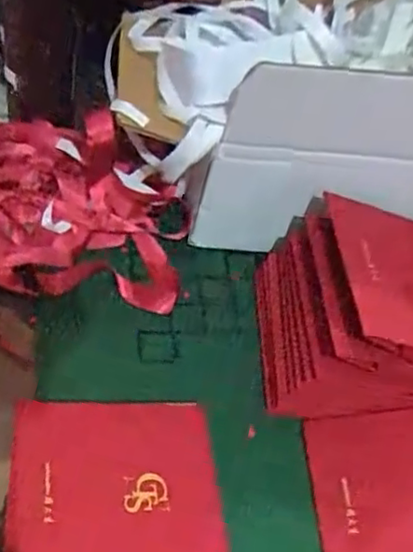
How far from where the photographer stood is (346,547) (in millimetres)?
430

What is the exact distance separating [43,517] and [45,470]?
3.1 cm

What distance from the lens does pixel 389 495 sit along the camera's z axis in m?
0.44

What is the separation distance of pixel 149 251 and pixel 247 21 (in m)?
0.18

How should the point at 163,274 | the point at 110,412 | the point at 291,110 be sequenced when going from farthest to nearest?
the point at 163,274
the point at 291,110
the point at 110,412

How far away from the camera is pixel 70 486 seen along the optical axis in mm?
393

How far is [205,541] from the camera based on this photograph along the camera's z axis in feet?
1.31

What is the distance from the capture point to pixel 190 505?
0.41 m

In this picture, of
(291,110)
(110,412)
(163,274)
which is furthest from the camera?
(163,274)

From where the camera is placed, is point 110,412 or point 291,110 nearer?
point 110,412

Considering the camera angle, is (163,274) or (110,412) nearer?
(110,412)

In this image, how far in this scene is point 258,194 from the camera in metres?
0.54

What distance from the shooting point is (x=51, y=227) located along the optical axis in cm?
53.2

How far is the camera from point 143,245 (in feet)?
1.82

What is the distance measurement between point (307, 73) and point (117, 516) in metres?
0.31

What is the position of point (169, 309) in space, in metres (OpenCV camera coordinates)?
(-0.033, 0.029, 0.527)

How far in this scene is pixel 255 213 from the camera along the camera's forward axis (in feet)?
1.82

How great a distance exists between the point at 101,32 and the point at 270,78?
0.828 feet

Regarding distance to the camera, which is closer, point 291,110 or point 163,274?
point 291,110

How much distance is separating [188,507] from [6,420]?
0.15 metres

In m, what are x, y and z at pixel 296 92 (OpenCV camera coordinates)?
(0.055, -0.117, 0.466)

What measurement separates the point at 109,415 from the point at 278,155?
234mm

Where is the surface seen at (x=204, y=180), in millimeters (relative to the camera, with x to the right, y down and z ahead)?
(-6, -72, 532)
